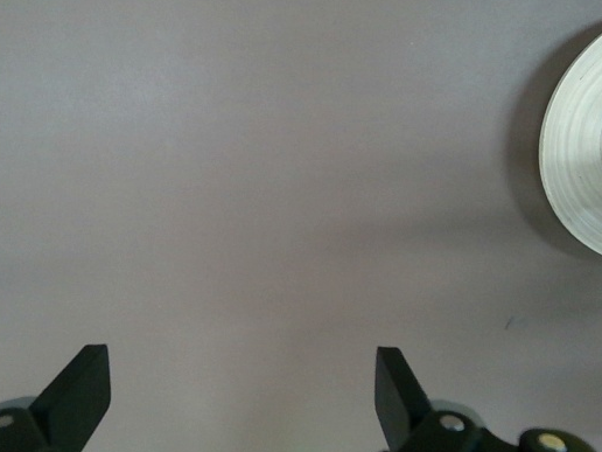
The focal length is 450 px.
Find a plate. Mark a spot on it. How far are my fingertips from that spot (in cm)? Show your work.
Where the fingertips would meet: pixel (242, 373), depth: about 16.4 cm
Plate: pixel (592, 104), depth: about 50.6 cm
Ahead = object depth - fingertip depth = 50.6 - 16.4 = 34.2 cm
Right of the fingertips: about 37.3 cm
Down from the fingertips: about -17.3 cm
Total distance = sqrt(ahead^2 + right^2 + down^2) = sqrt(34.2^2 + 37.3^2 + (-17.3)^2) = 53.5 cm
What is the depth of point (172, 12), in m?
0.53
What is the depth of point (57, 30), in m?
0.54
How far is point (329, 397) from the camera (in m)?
0.62
